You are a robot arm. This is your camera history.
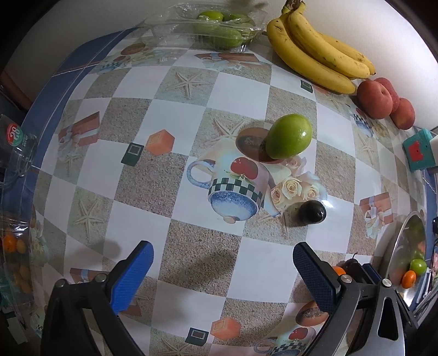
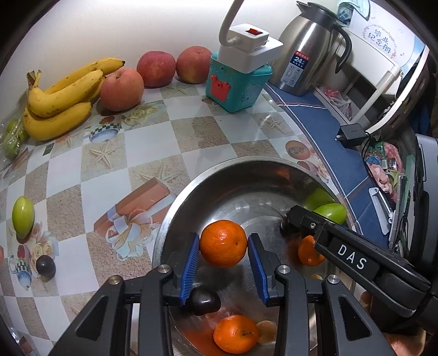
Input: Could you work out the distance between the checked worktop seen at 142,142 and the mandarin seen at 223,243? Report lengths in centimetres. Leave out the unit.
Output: 16.4
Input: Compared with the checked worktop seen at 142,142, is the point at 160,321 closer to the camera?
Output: Yes.
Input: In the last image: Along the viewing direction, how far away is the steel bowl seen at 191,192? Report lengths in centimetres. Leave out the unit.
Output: 14.7
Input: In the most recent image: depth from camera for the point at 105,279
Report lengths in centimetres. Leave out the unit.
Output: 12.2
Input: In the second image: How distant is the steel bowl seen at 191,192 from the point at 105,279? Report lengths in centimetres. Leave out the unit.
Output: 12.8
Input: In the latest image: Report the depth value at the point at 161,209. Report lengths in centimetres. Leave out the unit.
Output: 16.6
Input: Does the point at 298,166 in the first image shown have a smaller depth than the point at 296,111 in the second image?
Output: Yes.
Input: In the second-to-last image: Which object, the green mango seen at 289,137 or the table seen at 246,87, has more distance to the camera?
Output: table
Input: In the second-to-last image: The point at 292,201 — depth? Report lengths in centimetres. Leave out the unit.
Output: 15.8
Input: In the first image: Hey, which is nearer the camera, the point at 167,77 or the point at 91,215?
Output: point at 91,215
